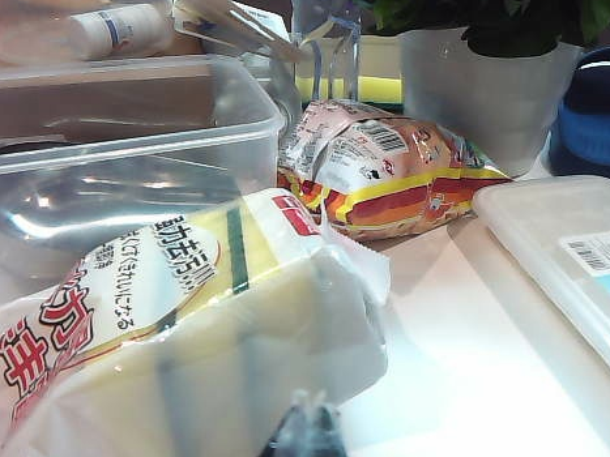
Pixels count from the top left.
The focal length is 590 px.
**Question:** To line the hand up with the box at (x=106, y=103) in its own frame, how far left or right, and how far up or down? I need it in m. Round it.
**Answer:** 0.17 left and 0.04 down

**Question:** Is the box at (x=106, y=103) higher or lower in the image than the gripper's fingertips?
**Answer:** higher

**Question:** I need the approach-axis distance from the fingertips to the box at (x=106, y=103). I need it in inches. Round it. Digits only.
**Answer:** 13

